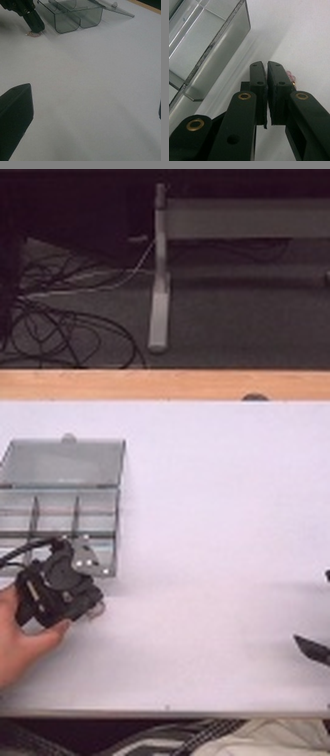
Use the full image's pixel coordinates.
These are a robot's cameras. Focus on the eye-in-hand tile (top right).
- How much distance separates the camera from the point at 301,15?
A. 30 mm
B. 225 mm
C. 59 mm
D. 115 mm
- D. 115 mm
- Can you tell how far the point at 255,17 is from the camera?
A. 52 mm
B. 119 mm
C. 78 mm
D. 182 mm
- B. 119 mm
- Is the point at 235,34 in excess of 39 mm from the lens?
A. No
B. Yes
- B. Yes
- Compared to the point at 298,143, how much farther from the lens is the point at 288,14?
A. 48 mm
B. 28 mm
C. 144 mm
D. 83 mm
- A. 48 mm
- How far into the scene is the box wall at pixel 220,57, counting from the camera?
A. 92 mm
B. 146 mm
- A. 92 mm
